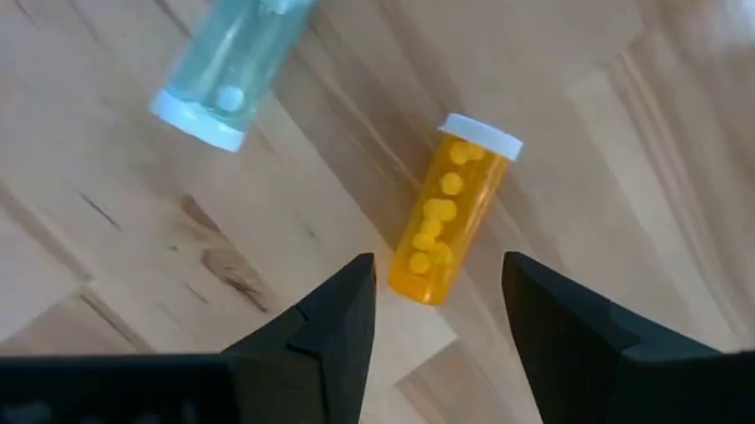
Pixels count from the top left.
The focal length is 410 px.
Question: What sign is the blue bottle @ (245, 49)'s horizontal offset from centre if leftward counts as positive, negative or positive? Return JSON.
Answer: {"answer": "positive"}

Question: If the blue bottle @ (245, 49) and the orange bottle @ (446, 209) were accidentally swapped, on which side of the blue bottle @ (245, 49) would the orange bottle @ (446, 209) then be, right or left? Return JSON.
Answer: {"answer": "left"}

